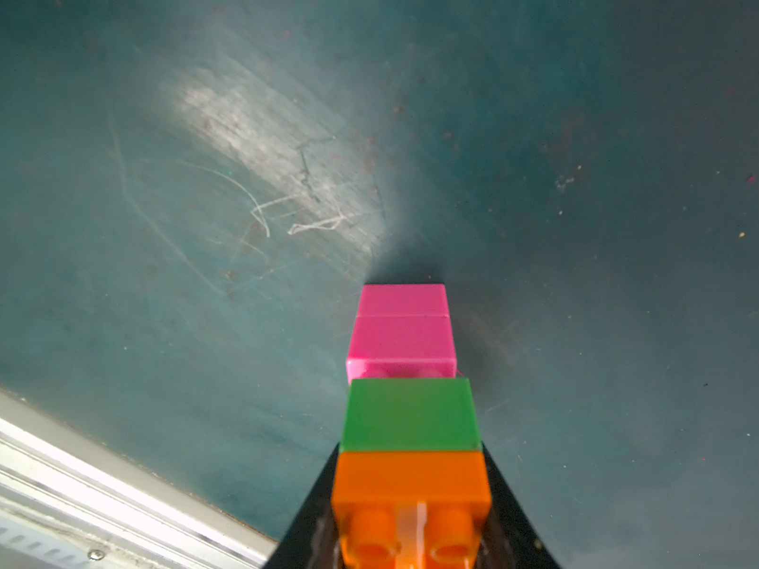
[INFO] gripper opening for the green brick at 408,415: 1.7 cm
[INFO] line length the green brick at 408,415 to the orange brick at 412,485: 1.5 cm
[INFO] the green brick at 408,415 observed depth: 8.0 cm
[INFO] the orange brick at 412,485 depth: 6.8 cm
